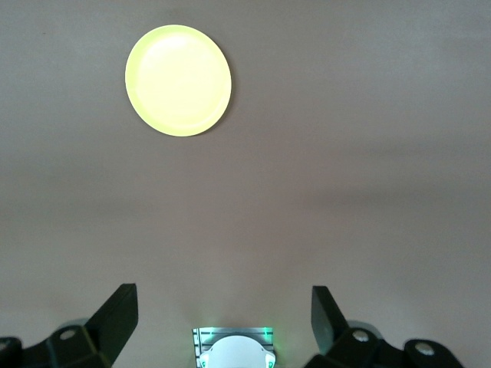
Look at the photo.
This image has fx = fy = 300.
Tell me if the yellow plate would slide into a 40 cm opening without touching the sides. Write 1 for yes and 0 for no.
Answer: 1
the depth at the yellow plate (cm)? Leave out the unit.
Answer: 53.2
